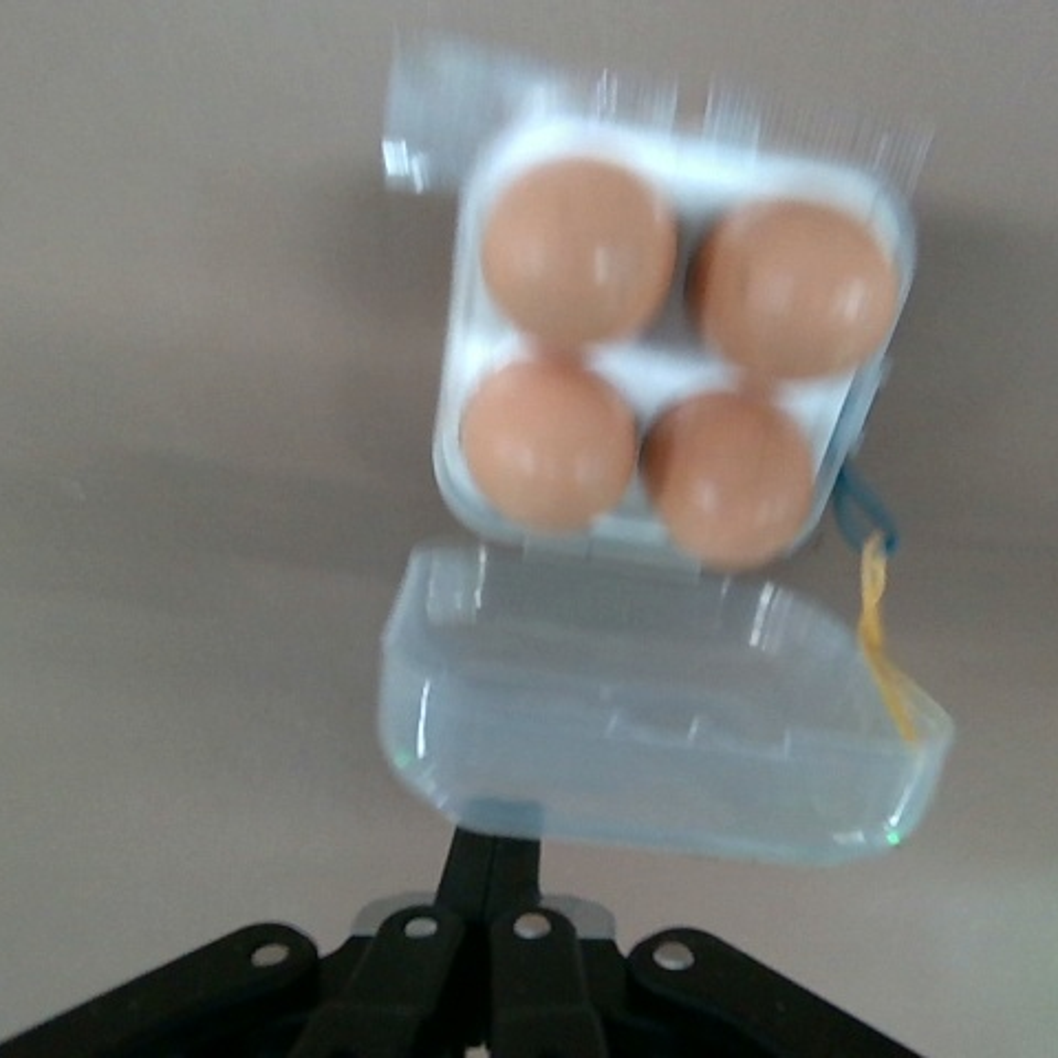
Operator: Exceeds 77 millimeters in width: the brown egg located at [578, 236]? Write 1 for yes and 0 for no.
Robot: 0
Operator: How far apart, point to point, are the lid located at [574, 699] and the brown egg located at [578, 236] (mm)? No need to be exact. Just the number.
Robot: 100
